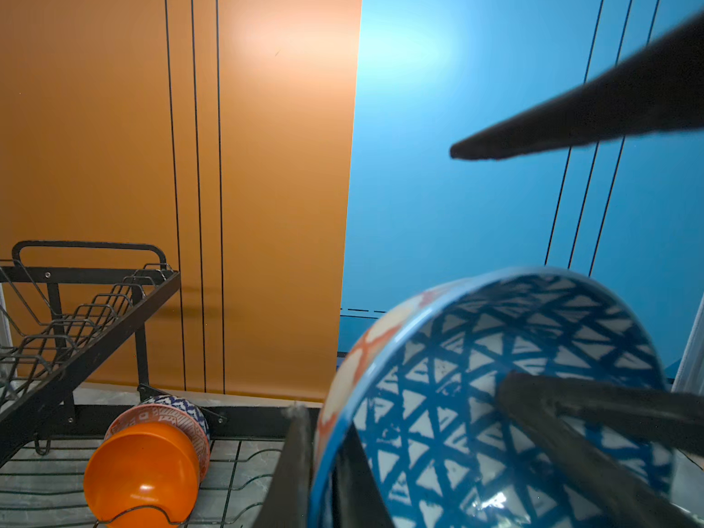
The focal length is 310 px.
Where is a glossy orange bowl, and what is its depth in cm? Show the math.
Location: (143, 467)
Endpoints: (84, 475), (199, 475)
Size in pixels = 199 - 84 = 115 px
Real size ≈ 11.3 cm
Depth = focal length * real size / size in pixels = 310 * 11.3 / 115 = 30.5 cm
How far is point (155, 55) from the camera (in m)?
0.448
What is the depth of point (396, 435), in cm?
11.8
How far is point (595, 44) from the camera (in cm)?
42.3
